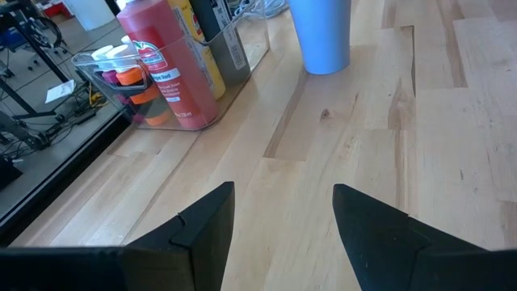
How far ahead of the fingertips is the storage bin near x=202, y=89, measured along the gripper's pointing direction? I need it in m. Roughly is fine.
0.20 m
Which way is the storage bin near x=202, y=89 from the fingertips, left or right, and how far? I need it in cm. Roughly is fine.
left by 8 cm
